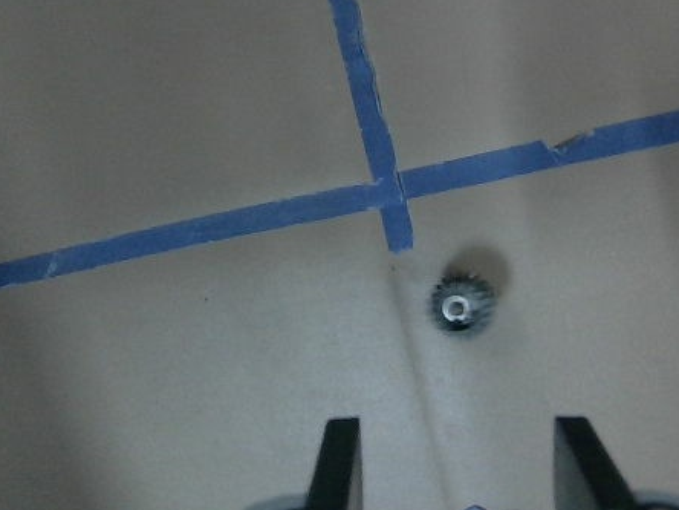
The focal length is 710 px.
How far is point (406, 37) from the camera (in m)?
0.235
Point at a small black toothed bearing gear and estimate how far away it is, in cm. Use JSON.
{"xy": [464, 297], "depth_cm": 24.9}
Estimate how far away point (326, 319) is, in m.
0.260
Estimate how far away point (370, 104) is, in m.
0.241
